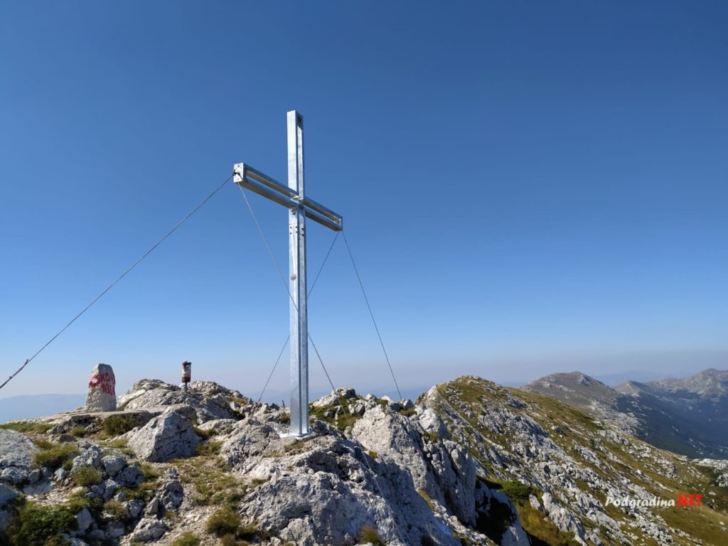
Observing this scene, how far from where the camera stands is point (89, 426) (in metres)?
14.4

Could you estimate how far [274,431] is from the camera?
532 inches

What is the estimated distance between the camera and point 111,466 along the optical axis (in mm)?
9961

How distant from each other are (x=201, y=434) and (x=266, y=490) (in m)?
5.52

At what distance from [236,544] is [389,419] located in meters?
25.5

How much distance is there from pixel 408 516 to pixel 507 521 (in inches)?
954

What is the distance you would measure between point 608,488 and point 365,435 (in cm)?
7528

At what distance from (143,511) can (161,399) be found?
12.1 m

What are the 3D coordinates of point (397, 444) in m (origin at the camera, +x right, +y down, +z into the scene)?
(2.76, 14.33, 31.12)

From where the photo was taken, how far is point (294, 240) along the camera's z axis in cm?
1448

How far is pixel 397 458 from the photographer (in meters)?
30.0

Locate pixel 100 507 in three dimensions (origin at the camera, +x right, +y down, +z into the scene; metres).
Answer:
(-6.27, 5.57, 8.87)

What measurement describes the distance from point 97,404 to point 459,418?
75212mm

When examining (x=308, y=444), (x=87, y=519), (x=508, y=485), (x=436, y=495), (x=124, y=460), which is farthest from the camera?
(x=508, y=485)

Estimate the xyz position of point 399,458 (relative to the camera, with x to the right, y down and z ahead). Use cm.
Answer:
(284, 1495, 3009)

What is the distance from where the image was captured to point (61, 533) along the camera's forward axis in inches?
309

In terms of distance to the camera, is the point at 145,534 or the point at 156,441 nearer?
the point at 145,534

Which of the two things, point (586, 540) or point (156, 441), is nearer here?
point (156, 441)

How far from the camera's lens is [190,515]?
9234mm

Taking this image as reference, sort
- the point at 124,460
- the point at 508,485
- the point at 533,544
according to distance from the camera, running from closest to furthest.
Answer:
the point at 124,460, the point at 533,544, the point at 508,485

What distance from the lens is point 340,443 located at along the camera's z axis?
43.8 ft

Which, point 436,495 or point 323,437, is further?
point 436,495

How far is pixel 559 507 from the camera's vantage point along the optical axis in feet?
141
